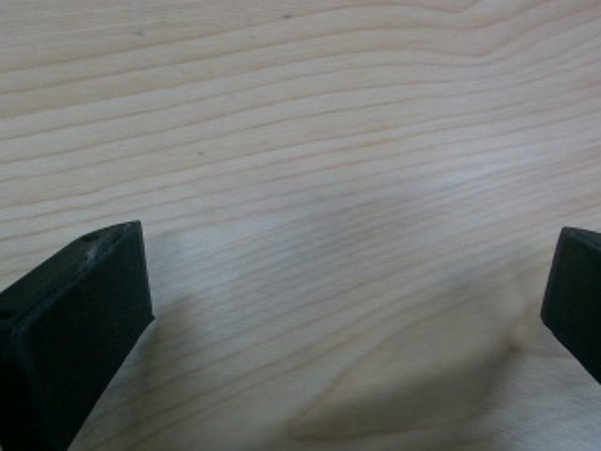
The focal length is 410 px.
So how far away from us is the surface at (x=106, y=264) in this picture (inches)? Just the number.

2.8

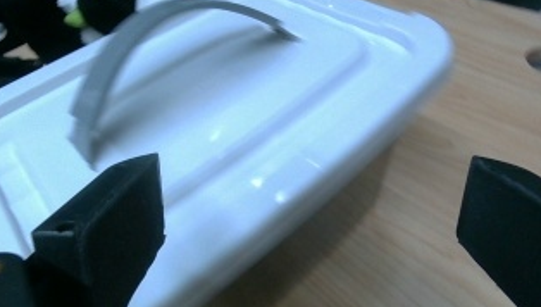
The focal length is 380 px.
So how far away from us is the surface at (x=40, y=169) in this picture (inches)? Just the number.

6.8

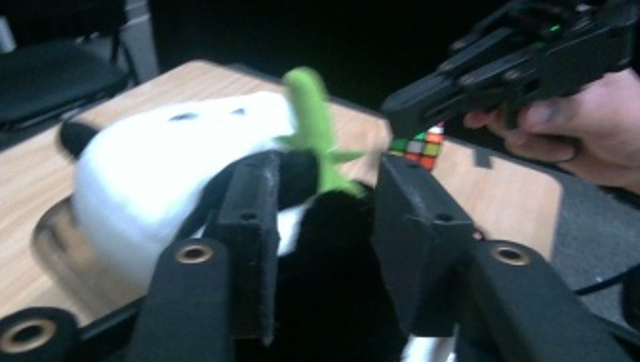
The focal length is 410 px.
So how far away from us is the surface at (x=564, y=223) in this picture (inches)? Just the number.

57.2

